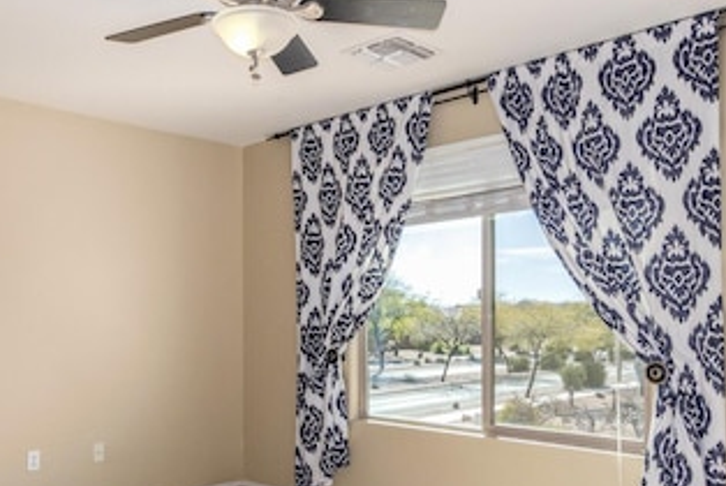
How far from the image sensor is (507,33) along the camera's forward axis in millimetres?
3494

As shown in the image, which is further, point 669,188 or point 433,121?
point 433,121

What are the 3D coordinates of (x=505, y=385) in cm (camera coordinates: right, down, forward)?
(77, 79, 406)

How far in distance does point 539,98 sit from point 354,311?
5.28 ft

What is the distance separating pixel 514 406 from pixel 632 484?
0.74 metres

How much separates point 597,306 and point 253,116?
2.38 metres

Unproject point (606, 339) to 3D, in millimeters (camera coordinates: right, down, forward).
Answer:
(1186, 483, 3715)

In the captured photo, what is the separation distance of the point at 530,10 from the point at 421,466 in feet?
8.17

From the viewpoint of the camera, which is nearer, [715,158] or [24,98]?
[715,158]

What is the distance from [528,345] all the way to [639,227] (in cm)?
88

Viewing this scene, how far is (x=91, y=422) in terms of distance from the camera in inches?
174

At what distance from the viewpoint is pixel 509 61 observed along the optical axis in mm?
3869

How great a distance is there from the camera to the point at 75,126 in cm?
449

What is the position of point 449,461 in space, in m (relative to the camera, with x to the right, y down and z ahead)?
(0.48, 1.24, 4.12)

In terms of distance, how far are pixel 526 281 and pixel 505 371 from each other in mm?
506

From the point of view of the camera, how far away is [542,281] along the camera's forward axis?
397cm

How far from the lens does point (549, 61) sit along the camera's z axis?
3.82 m

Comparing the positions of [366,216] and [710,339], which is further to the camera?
[366,216]

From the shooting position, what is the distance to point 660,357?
338cm

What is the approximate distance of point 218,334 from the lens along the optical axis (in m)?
5.22

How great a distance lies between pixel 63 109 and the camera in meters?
4.42
